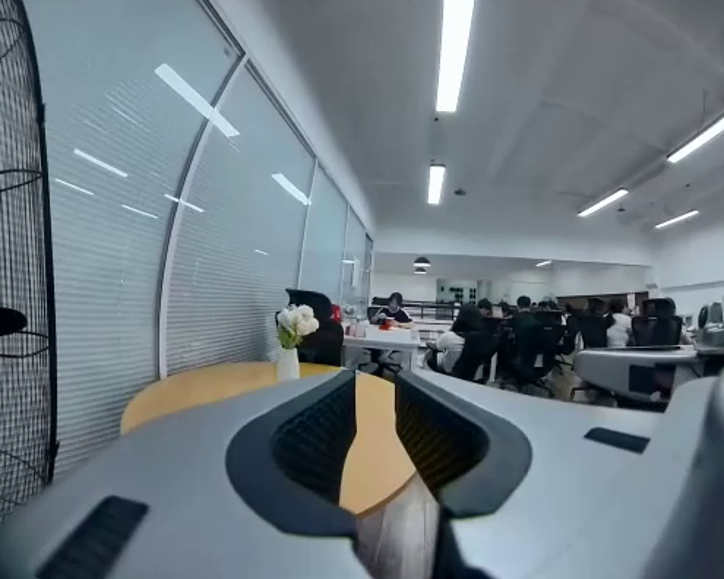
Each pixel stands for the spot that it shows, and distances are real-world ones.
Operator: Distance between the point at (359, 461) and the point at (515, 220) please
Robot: 5.36 m.
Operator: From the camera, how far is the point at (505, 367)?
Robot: 2.50 m.
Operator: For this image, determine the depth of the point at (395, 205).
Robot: 4.72 m.
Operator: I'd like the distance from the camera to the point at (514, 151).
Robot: 2.82 m.
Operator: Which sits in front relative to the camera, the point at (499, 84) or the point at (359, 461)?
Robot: The point at (359, 461).
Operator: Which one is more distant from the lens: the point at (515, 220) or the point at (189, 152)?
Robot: The point at (515, 220).
